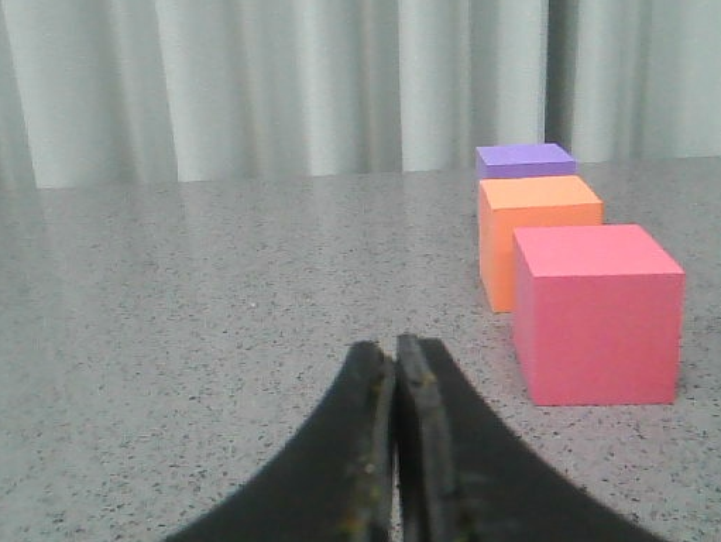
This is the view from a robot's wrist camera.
whats closer to the camera point 582,458 or point 515,270
=> point 582,458
From the camera's point of view, is point 407,164 or point 548,275 farther away?
=> point 407,164
What depth would a depth sensor at the camera report for point 65,57?
=> 68.0 centimetres
